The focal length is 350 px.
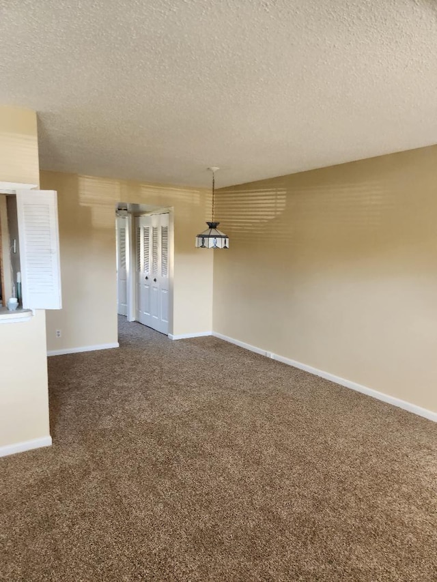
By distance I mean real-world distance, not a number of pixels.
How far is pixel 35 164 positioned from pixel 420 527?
11.4 ft

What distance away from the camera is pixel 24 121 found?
2.53m

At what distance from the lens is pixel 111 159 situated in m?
4.07

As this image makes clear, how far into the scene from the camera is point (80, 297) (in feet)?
17.3

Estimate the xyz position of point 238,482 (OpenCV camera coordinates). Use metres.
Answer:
(0.14, 1.32, 2.44)

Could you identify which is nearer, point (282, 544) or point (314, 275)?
point (282, 544)

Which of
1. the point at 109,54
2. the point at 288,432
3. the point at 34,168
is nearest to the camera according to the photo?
the point at 109,54

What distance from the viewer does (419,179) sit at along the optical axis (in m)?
3.38

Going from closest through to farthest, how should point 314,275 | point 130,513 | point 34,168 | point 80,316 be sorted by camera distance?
point 130,513 → point 34,168 → point 314,275 → point 80,316

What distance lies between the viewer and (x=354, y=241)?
3977mm

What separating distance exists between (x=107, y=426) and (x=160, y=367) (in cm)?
158

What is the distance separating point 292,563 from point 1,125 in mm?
3241

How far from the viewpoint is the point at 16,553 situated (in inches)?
72.9

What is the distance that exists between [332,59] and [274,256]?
10.9ft

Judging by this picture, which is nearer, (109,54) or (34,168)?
(109,54)

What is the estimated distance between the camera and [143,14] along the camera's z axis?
1.47m

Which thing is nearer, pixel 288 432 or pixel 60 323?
pixel 288 432

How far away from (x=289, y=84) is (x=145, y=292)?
544 centimetres

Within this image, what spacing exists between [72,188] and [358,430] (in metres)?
4.66

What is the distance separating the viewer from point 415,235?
3.43 meters

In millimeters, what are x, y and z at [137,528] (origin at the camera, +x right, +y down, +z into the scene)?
(-463, 1359, 2027)

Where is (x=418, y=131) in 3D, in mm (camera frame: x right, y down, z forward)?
(1636, -1304, 2895)

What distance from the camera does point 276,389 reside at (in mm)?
4047
